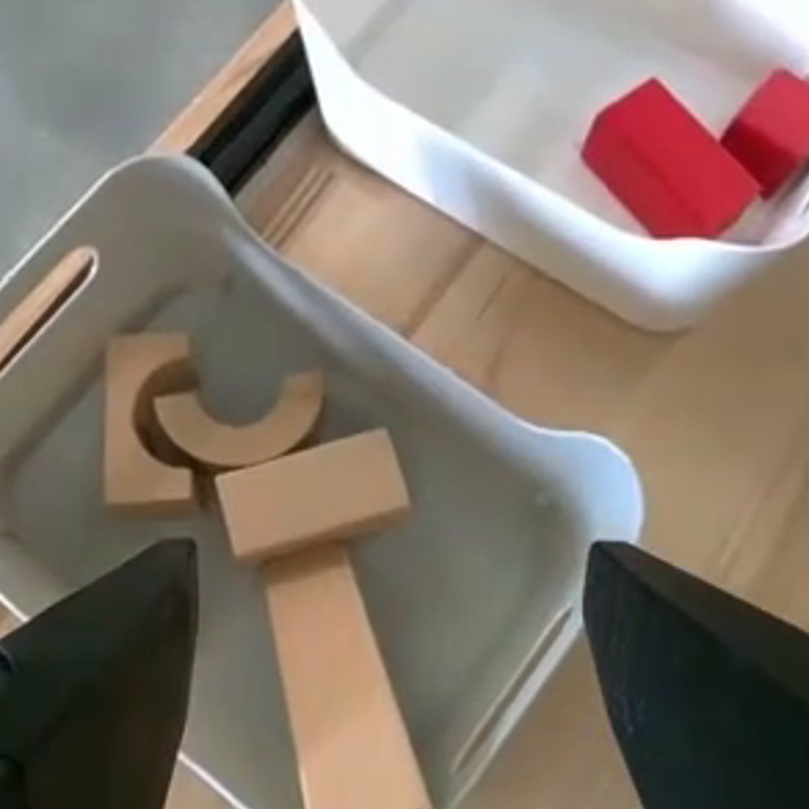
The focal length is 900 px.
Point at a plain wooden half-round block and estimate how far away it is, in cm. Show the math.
Location: (219, 445)
Opposite edges: (167, 437), (320, 412)
Size in the image = √((320 − 167)² + (437 − 412)²) = 155 px
Actual size ≈ 5.4 cm
Depth = focal length × actual size ÷ size in the image = 900 × 5.4 ÷ 155 = 31.4 cm
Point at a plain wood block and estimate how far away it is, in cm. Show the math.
Location: (324, 495)
Opposite edges: (225, 523), (402, 472)
Size in the image = √((402 − 225)² + (523 − 472)²) = 184 px
Actual size ≈ 6.3 cm
Depth = focal length × actual size ÷ size in the image = 900 × 6.3 ÷ 184 = 30.8 cm
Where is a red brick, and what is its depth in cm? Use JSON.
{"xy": [782, 128], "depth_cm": 33.6}
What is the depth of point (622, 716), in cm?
9.7
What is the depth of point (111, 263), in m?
0.313
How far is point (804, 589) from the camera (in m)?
0.315
